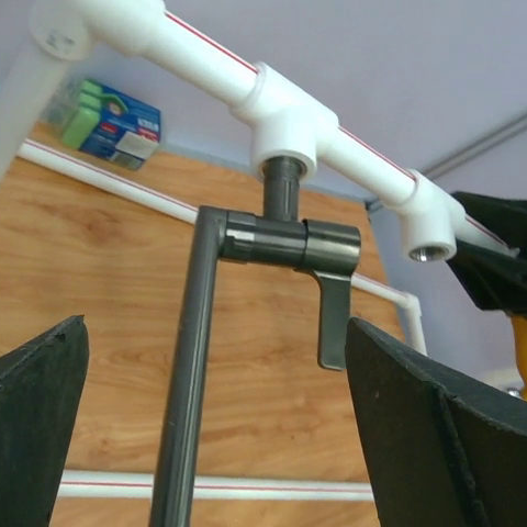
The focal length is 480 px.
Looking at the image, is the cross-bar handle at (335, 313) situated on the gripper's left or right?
right

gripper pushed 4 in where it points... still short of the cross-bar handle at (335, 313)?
No.

